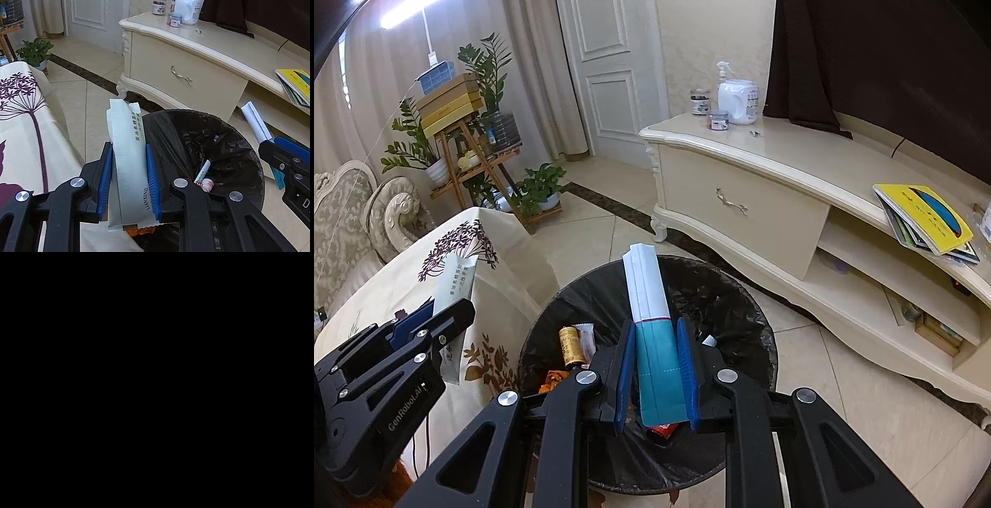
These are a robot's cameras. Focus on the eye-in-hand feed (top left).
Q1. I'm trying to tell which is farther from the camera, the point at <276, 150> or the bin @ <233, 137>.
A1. The bin @ <233, 137>

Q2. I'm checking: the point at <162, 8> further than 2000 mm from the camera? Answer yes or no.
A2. No

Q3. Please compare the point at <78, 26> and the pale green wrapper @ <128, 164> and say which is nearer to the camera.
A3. The pale green wrapper @ <128, 164>

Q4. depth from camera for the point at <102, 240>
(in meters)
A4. About 0.124 m

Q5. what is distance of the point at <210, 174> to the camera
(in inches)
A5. About 14.3 in

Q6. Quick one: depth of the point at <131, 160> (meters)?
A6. About 0.117 m

